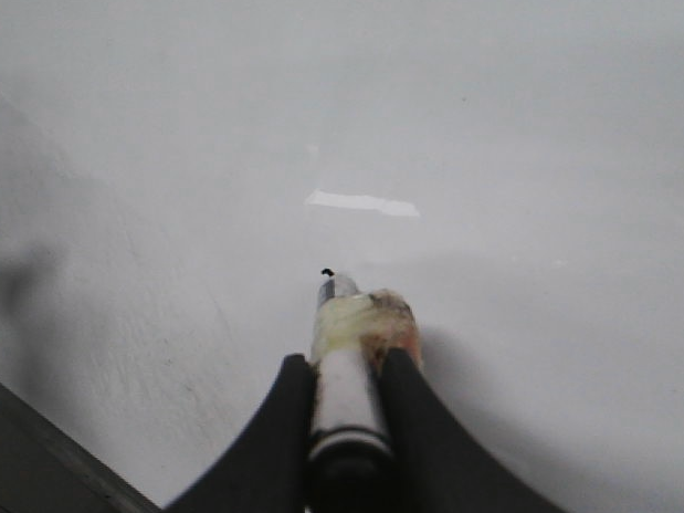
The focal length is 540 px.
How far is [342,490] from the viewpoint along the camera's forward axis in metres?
0.080

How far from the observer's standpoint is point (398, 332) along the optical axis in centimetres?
12.4

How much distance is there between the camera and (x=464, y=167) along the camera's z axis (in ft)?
0.576

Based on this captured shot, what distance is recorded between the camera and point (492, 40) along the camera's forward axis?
16.7cm

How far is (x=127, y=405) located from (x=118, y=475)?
0.156 ft

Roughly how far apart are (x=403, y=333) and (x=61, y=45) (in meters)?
0.317

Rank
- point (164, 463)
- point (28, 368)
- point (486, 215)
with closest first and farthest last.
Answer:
1. point (486, 215)
2. point (164, 463)
3. point (28, 368)

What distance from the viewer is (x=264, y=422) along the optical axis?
0.278 ft

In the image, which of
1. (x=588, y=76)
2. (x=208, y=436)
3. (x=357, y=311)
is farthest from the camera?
(x=208, y=436)

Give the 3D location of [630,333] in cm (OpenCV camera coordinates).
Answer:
(7.9, 2.1, 15.1)

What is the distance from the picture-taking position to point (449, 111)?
177 mm

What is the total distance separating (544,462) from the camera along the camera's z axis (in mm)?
169

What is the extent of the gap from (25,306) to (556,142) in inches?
14.81

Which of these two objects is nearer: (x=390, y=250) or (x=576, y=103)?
(x=576, y=103)

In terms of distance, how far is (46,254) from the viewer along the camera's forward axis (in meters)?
0.365

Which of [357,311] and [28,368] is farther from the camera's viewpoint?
[28,368]

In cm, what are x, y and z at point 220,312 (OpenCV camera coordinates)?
(-5.8, 2.6, 25.7)

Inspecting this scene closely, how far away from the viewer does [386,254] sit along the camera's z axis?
19.8cm

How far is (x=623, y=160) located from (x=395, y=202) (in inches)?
2.90

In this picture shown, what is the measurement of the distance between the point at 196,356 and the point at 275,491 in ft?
0.706

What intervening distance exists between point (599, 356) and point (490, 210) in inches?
2.08

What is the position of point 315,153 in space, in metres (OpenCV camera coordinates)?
(-0.011, -0.041, 0.214)

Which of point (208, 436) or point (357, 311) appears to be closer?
point (357, 311)
